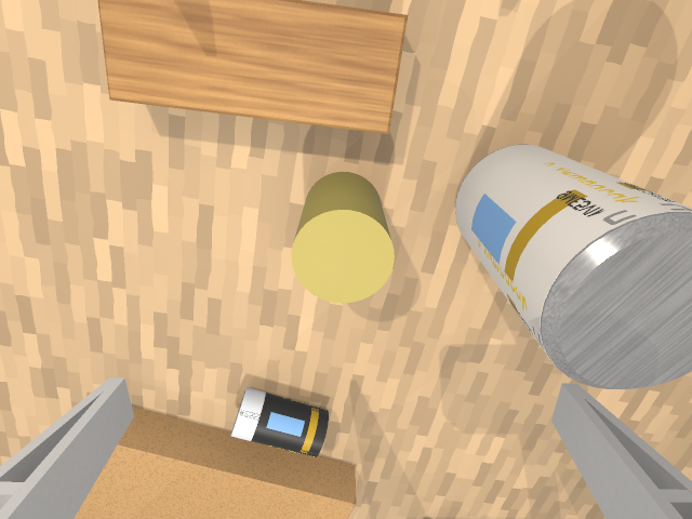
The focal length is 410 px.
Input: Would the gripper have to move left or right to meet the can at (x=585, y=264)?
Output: Pretty sure it's right.
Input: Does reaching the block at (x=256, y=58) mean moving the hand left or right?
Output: It's left for the block at (x=256, y=58).
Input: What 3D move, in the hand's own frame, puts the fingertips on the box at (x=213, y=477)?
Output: Move 9.3 cm left, 19.1 cm down and 13.3 cm forward.
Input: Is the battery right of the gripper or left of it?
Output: Going by the photo, left.
